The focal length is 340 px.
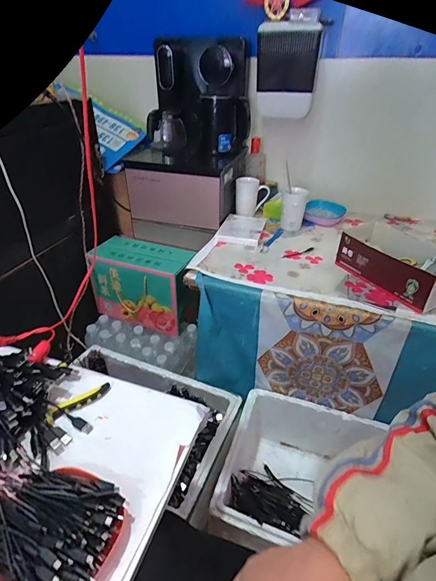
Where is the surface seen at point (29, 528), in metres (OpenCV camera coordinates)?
(-0.201, 0.254, 0.368)

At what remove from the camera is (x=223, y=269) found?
878mm

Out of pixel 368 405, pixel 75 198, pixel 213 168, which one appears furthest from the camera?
pixel 213 168

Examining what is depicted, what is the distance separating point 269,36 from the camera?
91.8 cm

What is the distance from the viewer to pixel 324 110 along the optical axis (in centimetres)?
100.9

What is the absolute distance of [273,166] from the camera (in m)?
1.150

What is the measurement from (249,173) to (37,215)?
2.181 ft

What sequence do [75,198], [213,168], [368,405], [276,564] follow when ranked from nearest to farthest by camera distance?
[276,564] < [368,405] < [75,198] < [213,168]

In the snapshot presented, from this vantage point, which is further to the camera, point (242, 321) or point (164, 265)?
point (164, 265)

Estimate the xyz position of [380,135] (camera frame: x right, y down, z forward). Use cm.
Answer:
(41.1, -39.3, 87.1)

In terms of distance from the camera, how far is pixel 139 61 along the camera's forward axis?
108.9 centimetres

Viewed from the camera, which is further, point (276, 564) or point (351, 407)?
point (351, 407)

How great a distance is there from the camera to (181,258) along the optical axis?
1.066m

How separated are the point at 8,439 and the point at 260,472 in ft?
2.245

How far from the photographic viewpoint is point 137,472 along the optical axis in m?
0.468

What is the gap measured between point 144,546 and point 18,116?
957mm

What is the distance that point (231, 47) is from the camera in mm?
976

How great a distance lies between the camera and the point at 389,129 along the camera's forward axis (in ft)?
2.631

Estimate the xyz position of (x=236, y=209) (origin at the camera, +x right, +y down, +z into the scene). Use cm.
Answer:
(6.1, -26.6, 113.3)

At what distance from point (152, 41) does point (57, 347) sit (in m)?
0.948

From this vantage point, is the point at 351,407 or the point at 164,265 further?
the point at 164,265

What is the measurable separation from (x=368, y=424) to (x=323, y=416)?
0.348ft

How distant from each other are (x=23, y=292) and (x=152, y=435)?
1.876ft
